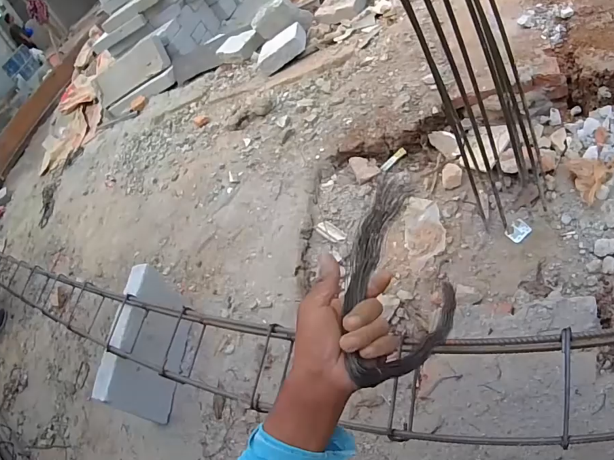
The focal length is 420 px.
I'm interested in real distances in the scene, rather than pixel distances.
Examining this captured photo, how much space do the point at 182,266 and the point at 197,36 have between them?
1.592 meters

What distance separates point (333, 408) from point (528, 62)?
1.019 m

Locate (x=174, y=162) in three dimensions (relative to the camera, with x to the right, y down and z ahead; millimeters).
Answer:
(-533, -250, 1598)

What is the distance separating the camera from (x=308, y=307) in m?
0.391

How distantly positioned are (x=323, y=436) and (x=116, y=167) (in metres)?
1.803

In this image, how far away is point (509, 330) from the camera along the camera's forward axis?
2.204 feet

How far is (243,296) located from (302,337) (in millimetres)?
704

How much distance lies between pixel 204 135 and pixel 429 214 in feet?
3.263

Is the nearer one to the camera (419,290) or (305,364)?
(305,364)

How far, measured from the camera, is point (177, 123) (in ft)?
5.800

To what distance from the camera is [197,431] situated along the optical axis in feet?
3.015

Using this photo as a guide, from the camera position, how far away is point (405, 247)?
3.204 feet

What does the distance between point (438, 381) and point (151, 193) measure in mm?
1262

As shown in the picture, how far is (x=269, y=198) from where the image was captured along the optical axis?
1.184 meters

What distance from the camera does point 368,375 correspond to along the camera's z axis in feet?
1.200

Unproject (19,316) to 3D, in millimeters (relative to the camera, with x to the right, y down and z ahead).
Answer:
(-1436, 519, 1712)

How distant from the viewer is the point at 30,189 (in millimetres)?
2467

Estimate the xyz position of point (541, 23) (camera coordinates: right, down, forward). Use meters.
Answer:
(0.691, -0.584, 0.972)

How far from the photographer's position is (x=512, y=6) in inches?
43.27
